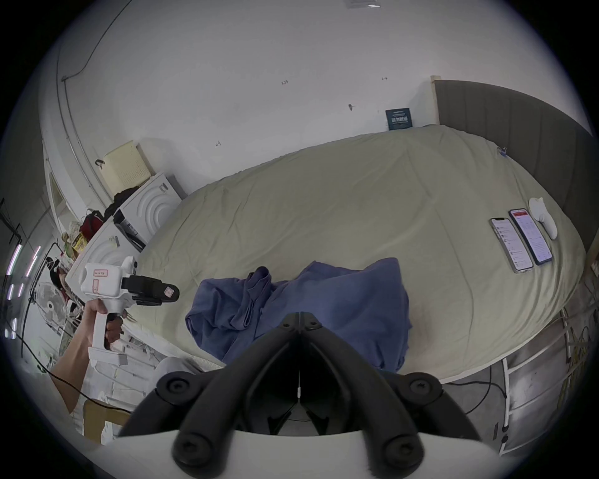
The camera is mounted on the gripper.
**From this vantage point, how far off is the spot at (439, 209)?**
Close to 31.9 centimetres.

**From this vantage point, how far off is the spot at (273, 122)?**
Close to 100.6 centimetres.

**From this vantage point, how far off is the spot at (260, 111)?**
Close to 95.6 centimetres.

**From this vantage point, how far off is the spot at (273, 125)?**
Close to 102.0 centimetres.

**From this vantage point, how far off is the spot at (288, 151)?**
Close to 114.5 centimetres.

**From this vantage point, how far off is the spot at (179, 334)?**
Close to 34.3 centimetres.

